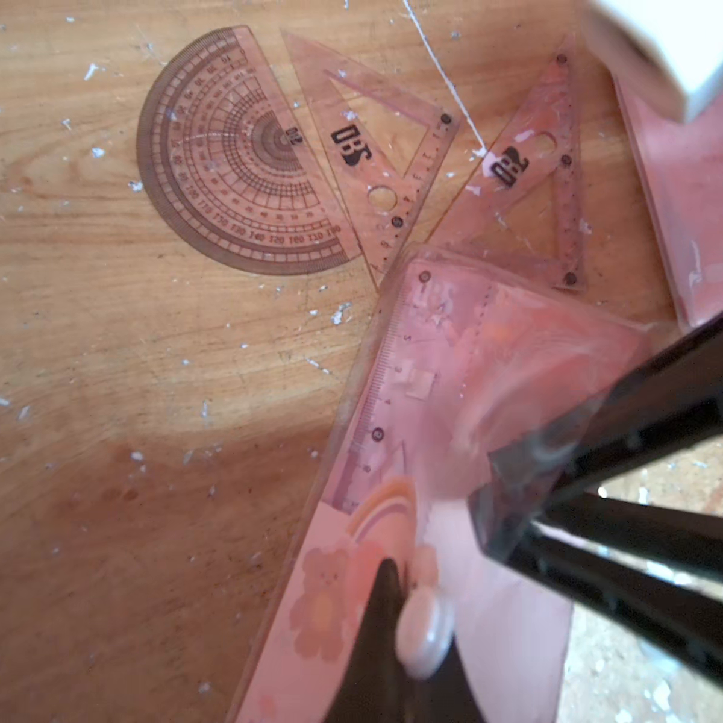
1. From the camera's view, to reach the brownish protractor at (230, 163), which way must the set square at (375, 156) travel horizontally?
Left
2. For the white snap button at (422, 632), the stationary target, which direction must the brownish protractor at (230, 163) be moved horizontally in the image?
Right
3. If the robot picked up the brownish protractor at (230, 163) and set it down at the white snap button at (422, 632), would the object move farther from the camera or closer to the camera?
Closer
